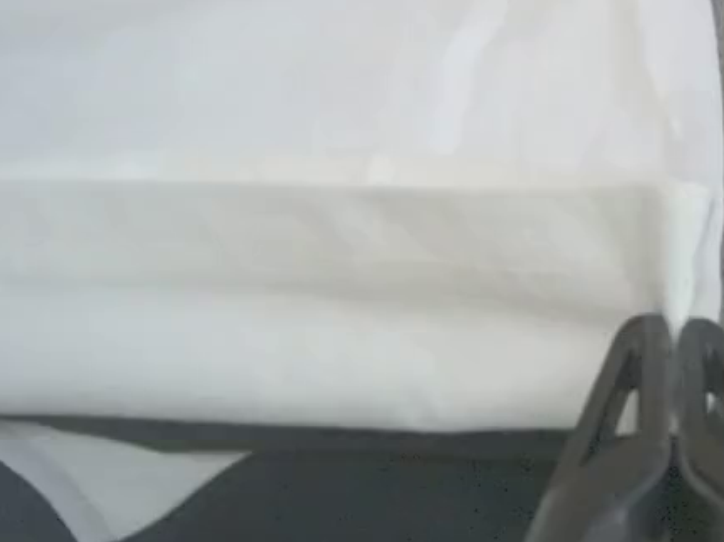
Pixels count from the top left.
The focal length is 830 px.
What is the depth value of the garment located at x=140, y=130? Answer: 20.3 cm
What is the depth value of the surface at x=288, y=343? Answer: 16.8 cm
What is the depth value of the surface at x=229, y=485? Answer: 18.2 cm
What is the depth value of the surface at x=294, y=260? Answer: 16.7 cm
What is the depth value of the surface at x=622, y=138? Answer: 16.1 cm
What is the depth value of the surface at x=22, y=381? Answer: 19.1 cm
